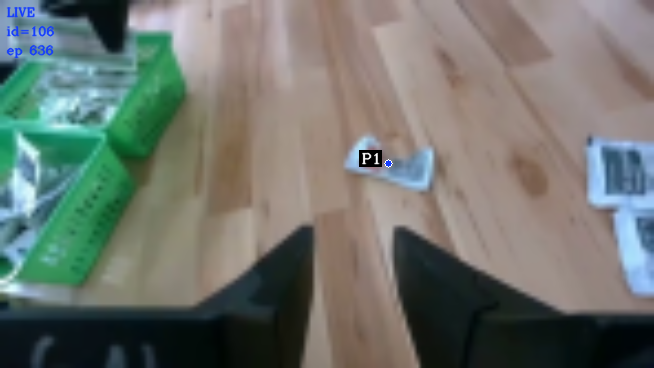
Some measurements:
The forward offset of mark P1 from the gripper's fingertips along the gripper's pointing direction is 14 centimetres.
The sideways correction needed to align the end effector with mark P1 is 3 centimetres to the right.
